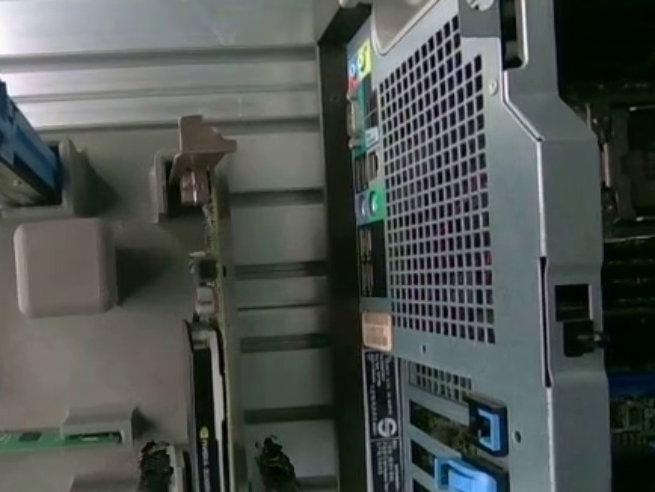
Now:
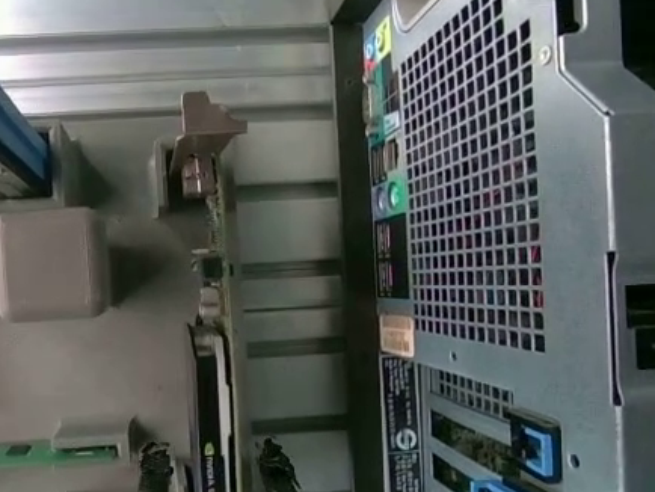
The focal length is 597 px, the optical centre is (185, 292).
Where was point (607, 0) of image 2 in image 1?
[544, 40]
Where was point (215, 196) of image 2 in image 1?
[209, 205]
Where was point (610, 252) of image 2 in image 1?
[542, 257]
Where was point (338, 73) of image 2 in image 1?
[324, 89]
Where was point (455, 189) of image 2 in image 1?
[424, 199]
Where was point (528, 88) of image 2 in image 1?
[481, 113]
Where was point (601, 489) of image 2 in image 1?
[537, 460]
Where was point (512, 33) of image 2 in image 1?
[468, 65]
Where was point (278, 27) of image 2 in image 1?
[269, 46]
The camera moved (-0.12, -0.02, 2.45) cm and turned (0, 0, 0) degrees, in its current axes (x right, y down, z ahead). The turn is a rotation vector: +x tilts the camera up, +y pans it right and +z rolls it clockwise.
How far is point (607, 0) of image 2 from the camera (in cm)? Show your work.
Same point in image 1: (544, 40)
Lens distortion: small
With the camera's turn undone = (544, 40) rotated by (0, 0, 0) degrees = (544, 40)
Disparity in x = 544 - 607 = -63 px
Pixels from centre = 544 - 185 = 359 px
Depth = (focal length * move right - pixels from centre * move ahead) / disparity = (597 * (-0.12) - 359 * 2.45) / (-63) = (-71.64 - 879.55) / (-63) = -951.19 / (-63) = 15.1 cm
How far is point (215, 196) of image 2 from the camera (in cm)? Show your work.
Same point in image 1: (209, 205)
Lens distortion: small
With the camera's turn undone = (209, 205) rotated by (0, 0, 0) degrees = (209, 205)
Disparity in y = 205 - 196 = 9 px, too small to triangulate
Estimated depth ~ 22.7 cm
